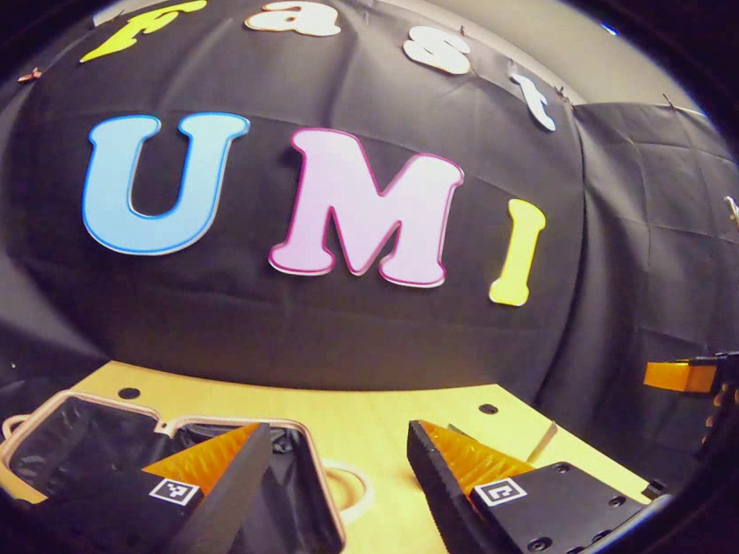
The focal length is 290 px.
Check which of the spot at (368, 96) and the pink carry handle at (351, 490) is farther from the camera.
the spot at (368, 96)
I wonder if the spot at (167, 359) is further away from the camera than the spot at (293, 437).
yep
How far away from the viewer does the spot at (382, 133) sit? A rough figure will do.
51 centimetres
